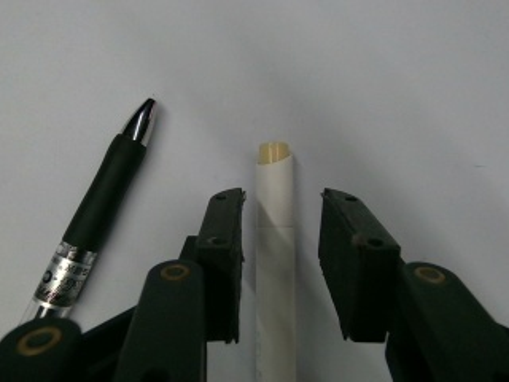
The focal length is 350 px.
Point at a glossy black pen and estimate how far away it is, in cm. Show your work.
Location: (97, 210)
Edges: (81, 203), (113, 219)
Size in the image = √((113 - 81)² + (219 - 203)²) = 36 px
Real size ≈ 1.1 cm
Distance = focal length · real size / size in the image = 350 · 1.1 / 36 = 10.7 cm
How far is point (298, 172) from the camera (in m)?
0.127
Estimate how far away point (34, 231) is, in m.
0.118
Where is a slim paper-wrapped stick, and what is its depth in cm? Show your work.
Location: (275, 239)
Edges: (255, 261), (295, 261)
Size in the image = 295 - 255 = 40 px
Real size ≈ 1.1 cm
Distance = focal length · real size / size in the image = 350 · 1.1 / 40 = 9.6 cm
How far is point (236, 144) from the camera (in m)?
0.127
